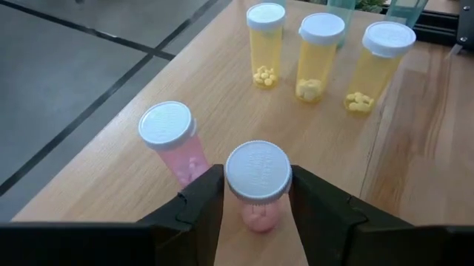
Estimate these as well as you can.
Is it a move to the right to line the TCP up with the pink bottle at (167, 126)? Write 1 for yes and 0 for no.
0

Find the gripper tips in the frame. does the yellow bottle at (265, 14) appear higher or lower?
Higher

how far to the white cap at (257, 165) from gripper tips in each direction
Left: 0.3 cm, then up: 1.1 cm, then back: 1.0 cm

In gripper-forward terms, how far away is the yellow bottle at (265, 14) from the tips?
About 8.5 cm

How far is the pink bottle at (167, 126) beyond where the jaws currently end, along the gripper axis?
About 1.2 cm

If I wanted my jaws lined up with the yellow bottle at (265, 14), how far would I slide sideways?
Right: 0.8 cm

